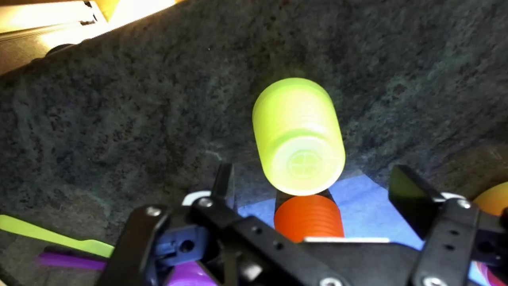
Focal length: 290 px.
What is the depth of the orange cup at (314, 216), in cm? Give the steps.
Physical span ≈ 6.7 cm
Endpoints: (274, 222), (339, 214)
Span in pixels = sqrt((339 - 274)^2 + (222 - 214)^2) = 65 px
Distance from the camera = focal length * physical span / span in pixels = 290 * 6.7 / 65 = 29.9 cm
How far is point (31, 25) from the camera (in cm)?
74.5
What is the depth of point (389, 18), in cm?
23.1
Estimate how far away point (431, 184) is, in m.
0.304
